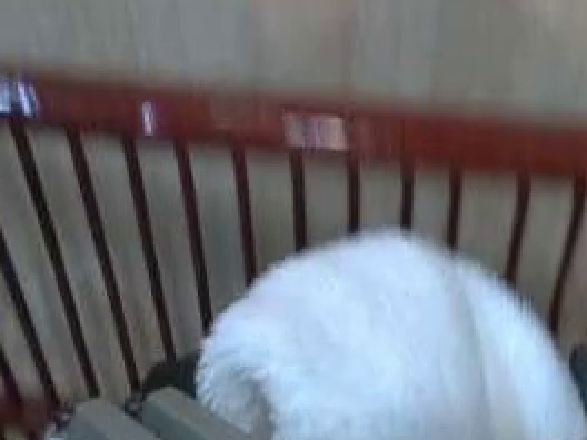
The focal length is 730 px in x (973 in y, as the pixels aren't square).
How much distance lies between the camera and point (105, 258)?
0.310 m

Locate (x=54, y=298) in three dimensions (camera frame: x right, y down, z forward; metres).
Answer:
(-0.106, 0.025, 0.344)

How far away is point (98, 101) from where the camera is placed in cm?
23.5

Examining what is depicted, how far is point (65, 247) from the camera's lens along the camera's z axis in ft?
1.060

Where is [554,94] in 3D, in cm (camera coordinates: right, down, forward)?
(11.6, -4.2, 30.7)

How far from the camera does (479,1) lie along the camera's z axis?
282mm

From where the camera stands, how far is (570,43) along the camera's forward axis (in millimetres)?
292

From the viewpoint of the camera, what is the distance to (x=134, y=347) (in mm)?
358

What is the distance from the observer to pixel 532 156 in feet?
0.723

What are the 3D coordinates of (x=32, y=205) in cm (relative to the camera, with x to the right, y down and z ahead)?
(-10.4, -0.6, 30.7)

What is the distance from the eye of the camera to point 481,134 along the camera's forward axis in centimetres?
22.0

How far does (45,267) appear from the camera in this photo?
331 millimetres
